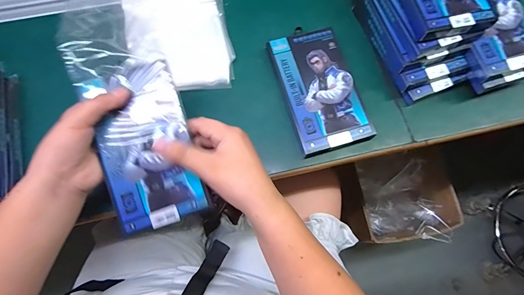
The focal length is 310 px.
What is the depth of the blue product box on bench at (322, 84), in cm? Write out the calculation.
Edge pixels: (300, 33), (340, 146)
Actual span ≈ 15.7 cm
Span in the image = √((340 − 300)² + (146 − 33)²) = 120 px
Distance = focal length × actual span / span in the image = 310 × 15.7 / 120 = 40.6 cm
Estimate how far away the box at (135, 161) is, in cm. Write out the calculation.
Edge pixels: (124, 62), (173, 223)
Actual span ≈ 17.4 cm
Span in the image = √((173 − 124)² + (223 − 62)²) = 168 px
Distance = focal length × actual span / span in the image = 310 × 17.4 / 168 = 32.1 cm
